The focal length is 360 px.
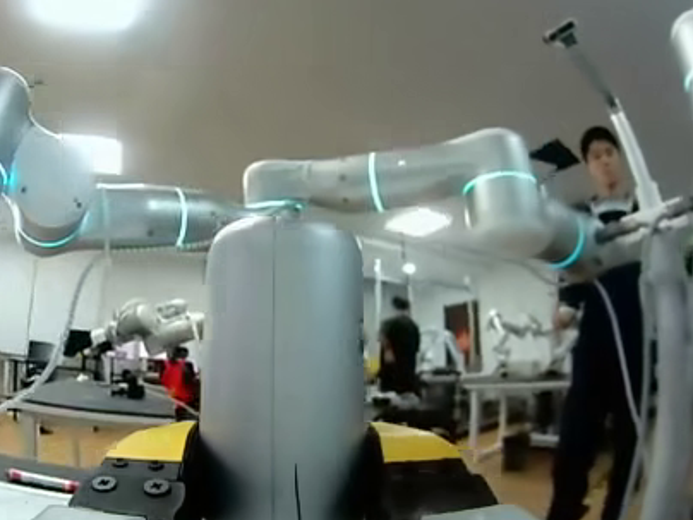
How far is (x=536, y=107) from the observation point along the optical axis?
2.384m

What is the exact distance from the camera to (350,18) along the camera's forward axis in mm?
1697

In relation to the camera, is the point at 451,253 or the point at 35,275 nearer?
the point at 35,275

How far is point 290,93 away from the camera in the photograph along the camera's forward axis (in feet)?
7.497

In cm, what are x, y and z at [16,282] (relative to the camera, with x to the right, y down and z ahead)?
(-407.3, 25.1, 313.3)

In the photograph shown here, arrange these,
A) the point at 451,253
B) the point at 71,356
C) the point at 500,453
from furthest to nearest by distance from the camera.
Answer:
the point at 451,253, the point at 71,356, the point at 500,453

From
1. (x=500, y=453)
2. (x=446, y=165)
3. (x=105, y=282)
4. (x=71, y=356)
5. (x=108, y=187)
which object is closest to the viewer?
(x=108, y=187)

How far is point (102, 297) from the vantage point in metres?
3.807

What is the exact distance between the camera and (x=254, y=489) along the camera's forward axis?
0.073 m

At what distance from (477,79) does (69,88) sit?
2.815 meters

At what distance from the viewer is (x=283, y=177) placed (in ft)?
1.919

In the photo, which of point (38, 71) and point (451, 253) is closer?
point (38, 71)

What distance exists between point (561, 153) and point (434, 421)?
8.536ft

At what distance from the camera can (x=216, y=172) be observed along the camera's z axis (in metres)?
3.165

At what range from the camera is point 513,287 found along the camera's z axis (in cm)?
453.6

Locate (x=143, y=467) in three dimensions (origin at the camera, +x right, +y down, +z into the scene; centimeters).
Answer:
(-4.7, 5.0, 6.6)

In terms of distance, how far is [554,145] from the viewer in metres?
2.793

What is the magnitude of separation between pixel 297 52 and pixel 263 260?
223.9cm

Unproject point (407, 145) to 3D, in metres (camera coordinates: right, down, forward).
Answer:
(0.535, -0.967, 2.953)

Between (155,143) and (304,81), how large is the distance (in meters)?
1.388

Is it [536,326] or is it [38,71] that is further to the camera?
[536,326]

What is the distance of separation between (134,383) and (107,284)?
3.165 m

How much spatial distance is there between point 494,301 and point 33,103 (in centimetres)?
552.6
